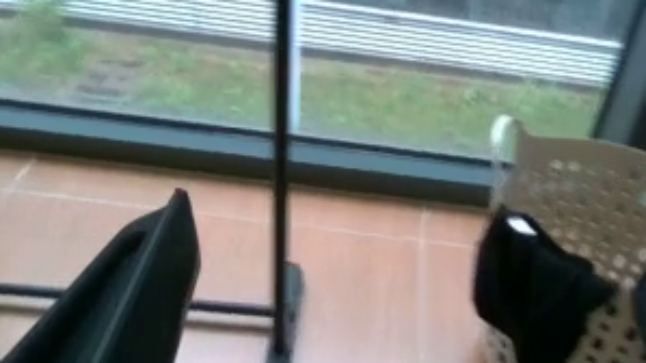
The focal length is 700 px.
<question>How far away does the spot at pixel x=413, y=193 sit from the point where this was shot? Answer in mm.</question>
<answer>1006 millimeters</answer>
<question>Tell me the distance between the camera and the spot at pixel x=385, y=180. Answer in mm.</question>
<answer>1004 millimeters</answer>
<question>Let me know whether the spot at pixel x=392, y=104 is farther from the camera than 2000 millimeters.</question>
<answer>No</answer>
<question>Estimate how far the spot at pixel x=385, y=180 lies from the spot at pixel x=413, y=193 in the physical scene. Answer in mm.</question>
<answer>45 millimeters</answer>
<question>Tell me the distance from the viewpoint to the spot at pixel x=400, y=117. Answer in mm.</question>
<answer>1067 millimeters</answer>
